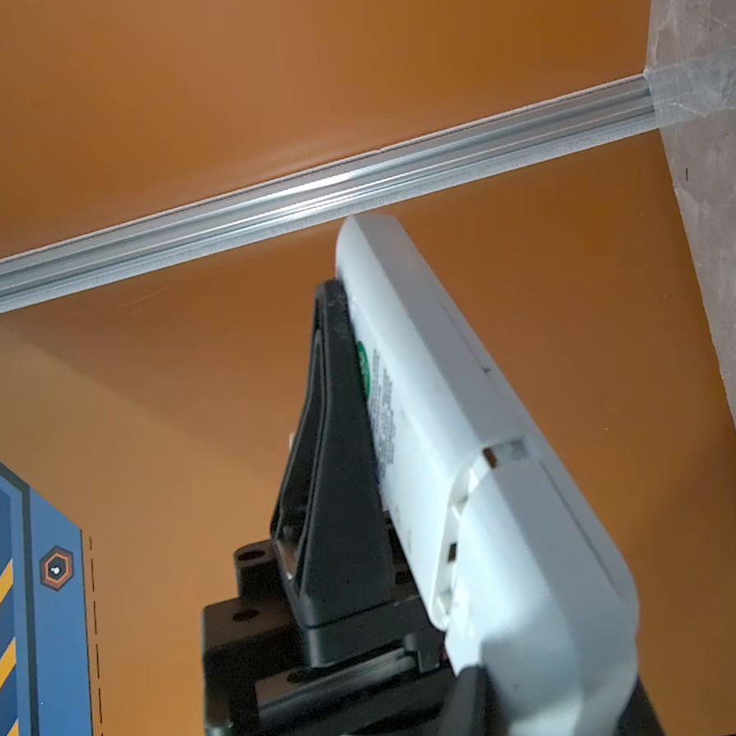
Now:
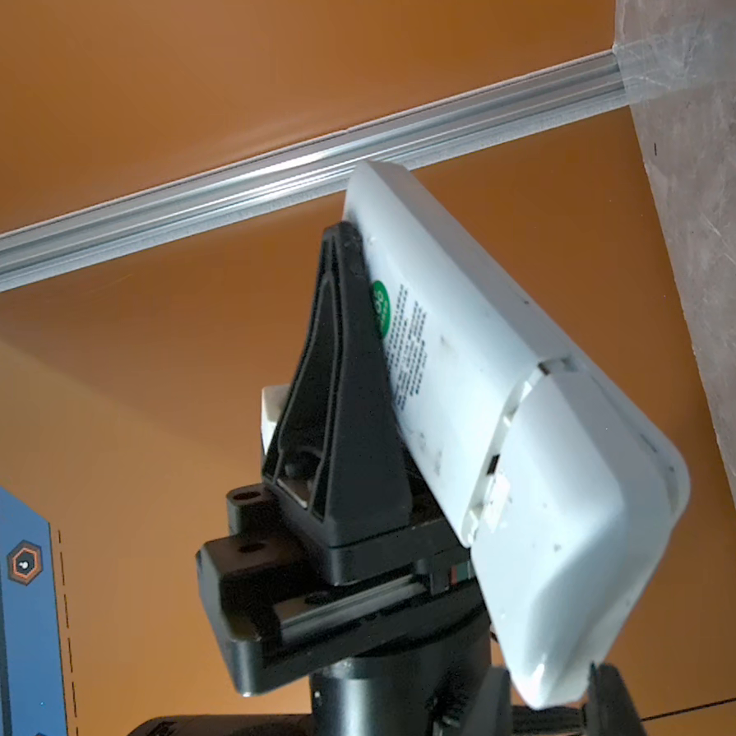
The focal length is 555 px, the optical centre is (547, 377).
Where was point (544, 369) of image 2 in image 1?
moved
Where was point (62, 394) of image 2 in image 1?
[96, 403]
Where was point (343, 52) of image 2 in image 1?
[380, 75]
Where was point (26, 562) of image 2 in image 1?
[58, 567]
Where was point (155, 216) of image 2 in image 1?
[191, 231]
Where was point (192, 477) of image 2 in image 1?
[223, 490]
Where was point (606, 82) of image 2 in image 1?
[637, 106]
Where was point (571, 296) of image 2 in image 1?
[598, 317]
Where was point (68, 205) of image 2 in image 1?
[109, 220]
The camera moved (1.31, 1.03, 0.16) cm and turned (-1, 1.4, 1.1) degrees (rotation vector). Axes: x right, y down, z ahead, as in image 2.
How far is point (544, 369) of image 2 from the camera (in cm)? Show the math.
Match in image 1: it moved, so can't triangulate
Estimated depth: about 10.8 cm
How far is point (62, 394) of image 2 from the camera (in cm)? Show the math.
Match in image 1: (96, 403)
Lens distortion: small
Corrected for the turn = (96, 403) rotated by (1, -1.4, -1.1) degrees = (74, 403)
Disparity in x = 74 - 62 = 12 px
Pixels from centre = 74 - 547 = -473 px
Depth = (focal length * move right - pixels from centre * move ahead) / disparity = (555 * 1.31 - (-473) * 0.16) / 12 = (727.05 - (-75.68)) / 12 = 802.73 / 12 = 66.9 cm
